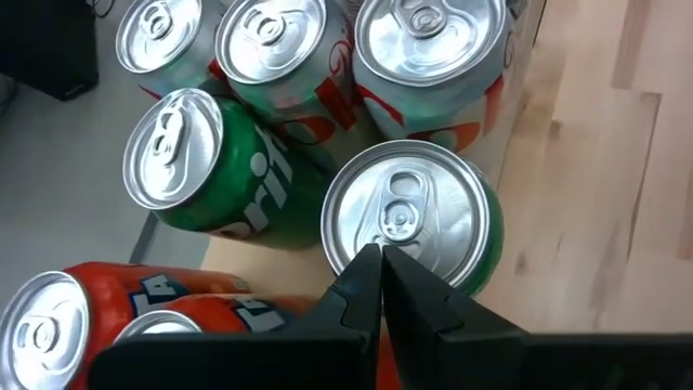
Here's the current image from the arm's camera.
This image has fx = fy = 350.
Operator: How far away from the viewer does the spot at 89,258 sit (m)? Reply in plain English.
Robot: Roughly 1.663 metres.
Operator: Let me know the depth of the spot at 452,229. Measure in m. Reply in plain English.
Robot: Around 0.109 metres.
Operator: i need the depth for the spot at 627,255
Measure in m. Reply in plain English.
Robot: It's roughly 0.310 metres from the lens.
Operator: distance camera the spot at 361,112
Measure in m. Reply in plain English.
Robot: About 0.176 metres.
Operator: The spot at 246,229: more than 0.3 metres from the lens or not? Return a boolean.
Robot: False
Operator: What distance separates the spot at 365,291 from the camera (m)? Reply in plain English.
Robot: About 0.072 metres from the camera.
